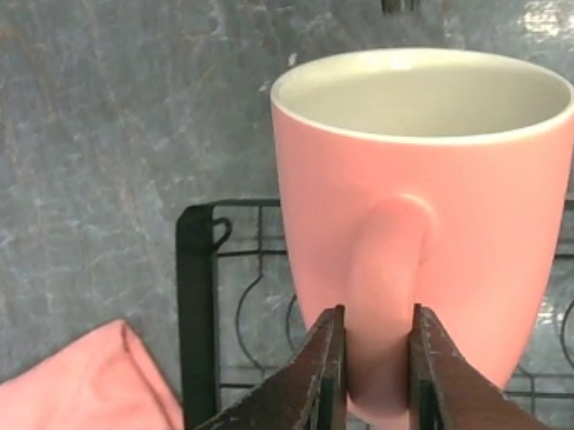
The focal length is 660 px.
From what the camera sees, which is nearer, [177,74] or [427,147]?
[427,147]

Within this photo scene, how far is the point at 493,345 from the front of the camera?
0.552ft

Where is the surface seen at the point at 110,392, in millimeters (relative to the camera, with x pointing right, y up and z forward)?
(-122, -125, 477)

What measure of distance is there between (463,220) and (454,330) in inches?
1.23

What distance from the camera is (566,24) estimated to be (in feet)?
1.265

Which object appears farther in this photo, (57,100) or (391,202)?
(57,100)

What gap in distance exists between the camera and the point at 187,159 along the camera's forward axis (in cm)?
46.5

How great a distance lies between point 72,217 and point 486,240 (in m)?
0.395

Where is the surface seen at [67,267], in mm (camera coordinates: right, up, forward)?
(-156, -39, 499)

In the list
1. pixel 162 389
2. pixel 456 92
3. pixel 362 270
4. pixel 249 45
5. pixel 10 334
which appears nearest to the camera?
pixel 362 270

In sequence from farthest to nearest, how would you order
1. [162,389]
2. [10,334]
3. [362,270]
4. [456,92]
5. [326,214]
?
[10,334] → [162,389] → [456,92] → [326,214] → [362,270]

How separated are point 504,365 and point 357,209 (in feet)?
0.222

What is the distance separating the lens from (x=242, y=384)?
0.450 m

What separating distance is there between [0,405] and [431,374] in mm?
473

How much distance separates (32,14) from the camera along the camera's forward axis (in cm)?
48.6

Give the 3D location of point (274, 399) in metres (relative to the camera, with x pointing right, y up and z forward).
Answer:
(-0.002, -0.026, 0.093)

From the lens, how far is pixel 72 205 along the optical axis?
1.617 feet

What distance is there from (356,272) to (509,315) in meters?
0.055

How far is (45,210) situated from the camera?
0.499 metres

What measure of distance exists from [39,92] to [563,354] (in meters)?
0.401

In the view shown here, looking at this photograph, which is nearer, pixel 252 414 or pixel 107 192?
pixel 252 414

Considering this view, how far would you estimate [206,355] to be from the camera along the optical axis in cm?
43.2

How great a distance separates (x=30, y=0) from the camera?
0.486m
